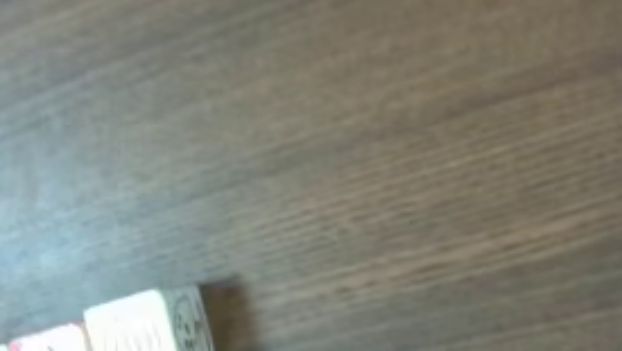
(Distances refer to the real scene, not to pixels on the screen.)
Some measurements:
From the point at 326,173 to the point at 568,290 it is 3 inches.
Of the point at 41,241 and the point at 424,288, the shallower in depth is the point at 424,288.
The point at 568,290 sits 9 inches from the camera.
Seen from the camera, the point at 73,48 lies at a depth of 11 inches.
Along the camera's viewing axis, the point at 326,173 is 10 inches out.
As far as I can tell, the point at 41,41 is 11 inches from the camera.
